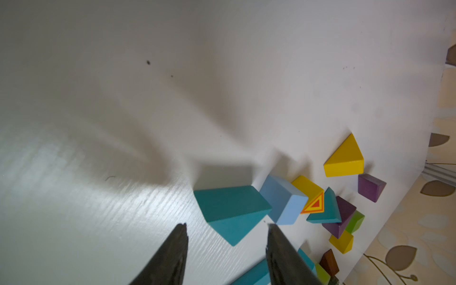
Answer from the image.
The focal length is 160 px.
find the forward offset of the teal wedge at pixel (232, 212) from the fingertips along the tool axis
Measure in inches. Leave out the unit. 0.6
